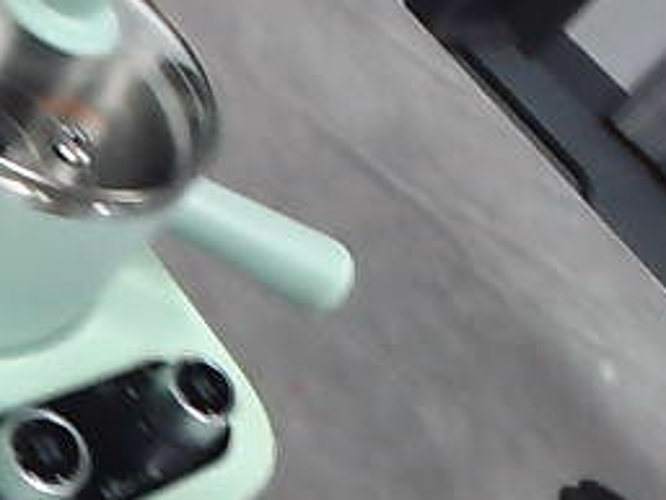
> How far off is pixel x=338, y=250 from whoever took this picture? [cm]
The depth is 48.8 cm.
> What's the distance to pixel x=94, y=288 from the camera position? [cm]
Approximately 42.5 cm.
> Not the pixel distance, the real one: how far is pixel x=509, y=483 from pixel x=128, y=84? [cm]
Estimated: 34.5 cm.
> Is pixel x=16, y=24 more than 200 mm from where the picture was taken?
yes
